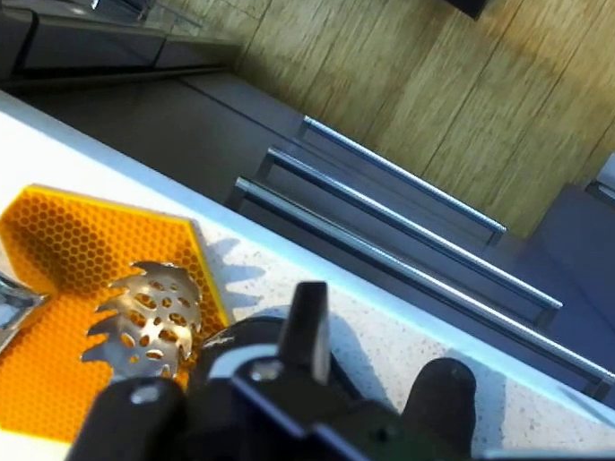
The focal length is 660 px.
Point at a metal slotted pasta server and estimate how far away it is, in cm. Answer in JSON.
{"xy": [149, 330], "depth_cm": 38.0}
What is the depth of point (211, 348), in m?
0.383
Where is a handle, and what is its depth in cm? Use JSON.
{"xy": [289, 209], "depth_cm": 47.3}
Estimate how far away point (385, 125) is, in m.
1.281
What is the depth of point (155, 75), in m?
0.784
